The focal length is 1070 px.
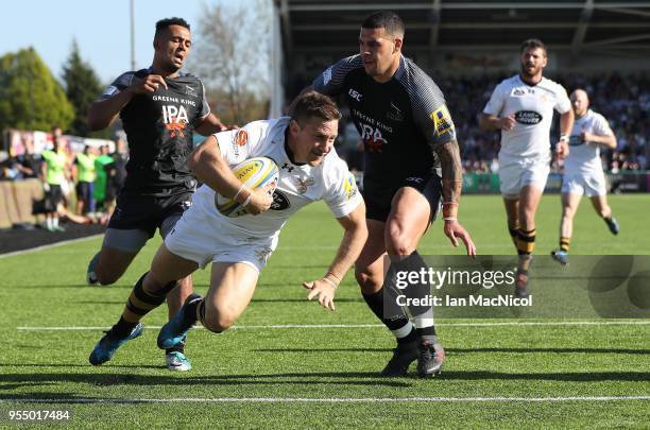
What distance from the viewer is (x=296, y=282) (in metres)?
12.8

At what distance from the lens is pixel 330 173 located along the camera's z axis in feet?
19.5

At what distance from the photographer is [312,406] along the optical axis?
5617 mm

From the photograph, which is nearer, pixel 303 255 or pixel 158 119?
pixel 158 119

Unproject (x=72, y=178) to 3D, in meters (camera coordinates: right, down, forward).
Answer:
(-7.85, -1.12, 33.44)

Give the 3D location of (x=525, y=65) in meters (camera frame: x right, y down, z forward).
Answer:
(2.03, -1.52, 10.90)

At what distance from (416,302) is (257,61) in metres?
66.7

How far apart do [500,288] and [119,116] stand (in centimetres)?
438

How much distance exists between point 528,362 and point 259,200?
7.77ft

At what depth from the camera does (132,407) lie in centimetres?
561

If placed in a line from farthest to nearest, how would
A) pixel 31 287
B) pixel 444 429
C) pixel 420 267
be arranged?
pixel 31 287
pixel 420 267
pixel 444 429

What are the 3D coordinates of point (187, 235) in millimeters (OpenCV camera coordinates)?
(-797, 117, 6230)

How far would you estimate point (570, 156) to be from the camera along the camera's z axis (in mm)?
14945

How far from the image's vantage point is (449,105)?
64.9m

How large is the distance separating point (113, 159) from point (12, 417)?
24.9 meters

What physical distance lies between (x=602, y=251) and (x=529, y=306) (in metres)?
7.35

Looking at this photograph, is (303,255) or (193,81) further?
(303,255)

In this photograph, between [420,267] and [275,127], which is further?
[420,267]

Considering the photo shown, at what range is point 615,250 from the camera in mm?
17125

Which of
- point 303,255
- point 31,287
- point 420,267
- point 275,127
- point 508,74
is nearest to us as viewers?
point 275,127

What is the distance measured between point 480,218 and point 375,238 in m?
21.3

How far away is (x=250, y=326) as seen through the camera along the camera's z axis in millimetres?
9008

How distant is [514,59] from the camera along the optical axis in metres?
67.8
